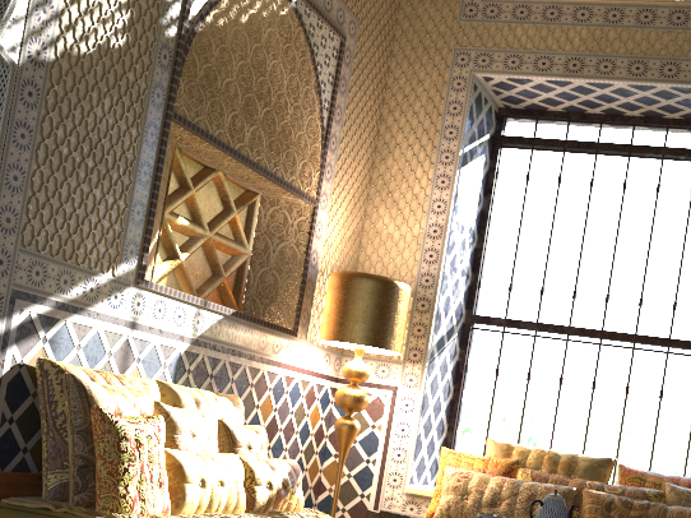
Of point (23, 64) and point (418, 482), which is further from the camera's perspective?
point (418, 482)

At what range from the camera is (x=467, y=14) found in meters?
11.0

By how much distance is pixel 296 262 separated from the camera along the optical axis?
9.87 metres

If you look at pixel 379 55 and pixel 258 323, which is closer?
pixel 258 323

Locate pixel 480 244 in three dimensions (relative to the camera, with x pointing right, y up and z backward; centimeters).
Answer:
(137, 15, -1153)

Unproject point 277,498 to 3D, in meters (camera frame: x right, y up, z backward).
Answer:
(-0.49, -1.70, -8.00)

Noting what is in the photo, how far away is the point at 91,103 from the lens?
712 centimetres

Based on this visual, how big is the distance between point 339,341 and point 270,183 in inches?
56.1

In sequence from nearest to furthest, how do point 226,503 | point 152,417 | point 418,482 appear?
1. point 152,417
2. point 226,503
3. point 418,482

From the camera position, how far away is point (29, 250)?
6.69m

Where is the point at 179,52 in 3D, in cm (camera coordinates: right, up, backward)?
(-109, 135, -789)

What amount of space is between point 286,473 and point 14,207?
111 inches

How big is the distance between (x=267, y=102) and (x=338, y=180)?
5.01ft

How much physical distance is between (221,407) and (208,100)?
7.15ft

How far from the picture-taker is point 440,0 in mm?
11181

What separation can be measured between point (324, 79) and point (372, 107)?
3.59 feet

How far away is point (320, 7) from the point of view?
385 inches

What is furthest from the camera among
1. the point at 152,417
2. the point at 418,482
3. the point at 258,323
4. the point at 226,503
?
the point at 418,482

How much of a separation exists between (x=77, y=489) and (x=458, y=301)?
18.0 feet

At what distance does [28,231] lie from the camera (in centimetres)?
668

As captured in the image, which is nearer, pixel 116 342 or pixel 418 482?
pixel 116 342

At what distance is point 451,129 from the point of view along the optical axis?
10.9 metres

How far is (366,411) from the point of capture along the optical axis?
418 inches
